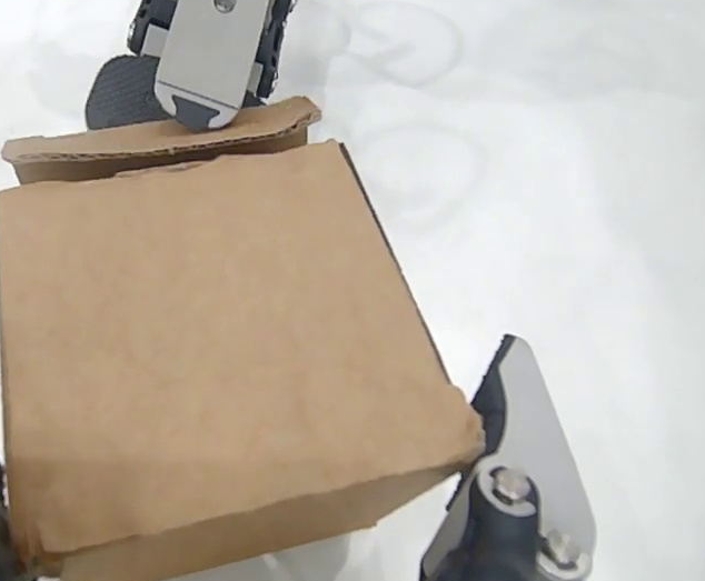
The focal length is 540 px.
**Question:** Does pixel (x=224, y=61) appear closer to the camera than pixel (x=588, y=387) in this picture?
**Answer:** yes

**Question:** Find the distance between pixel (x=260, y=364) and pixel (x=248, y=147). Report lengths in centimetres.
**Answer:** 6.3

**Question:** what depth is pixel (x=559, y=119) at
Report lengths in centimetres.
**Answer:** 28.5

